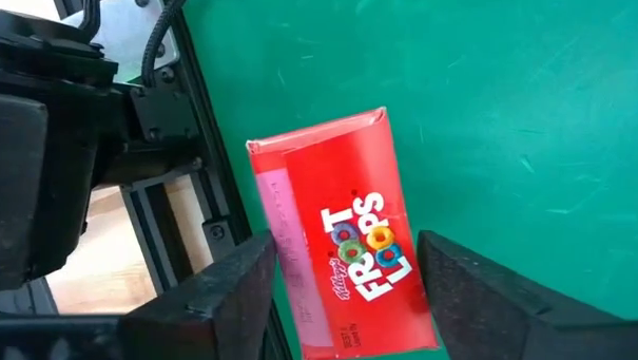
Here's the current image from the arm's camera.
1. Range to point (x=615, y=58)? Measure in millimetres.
184
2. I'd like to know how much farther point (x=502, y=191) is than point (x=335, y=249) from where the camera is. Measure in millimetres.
109
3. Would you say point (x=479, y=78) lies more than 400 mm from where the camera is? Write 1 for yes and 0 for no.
0
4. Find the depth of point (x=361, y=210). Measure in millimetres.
92
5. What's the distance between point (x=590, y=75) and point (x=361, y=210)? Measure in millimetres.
179
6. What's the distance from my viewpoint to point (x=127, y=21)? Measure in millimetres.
201
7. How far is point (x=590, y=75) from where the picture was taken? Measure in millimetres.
187
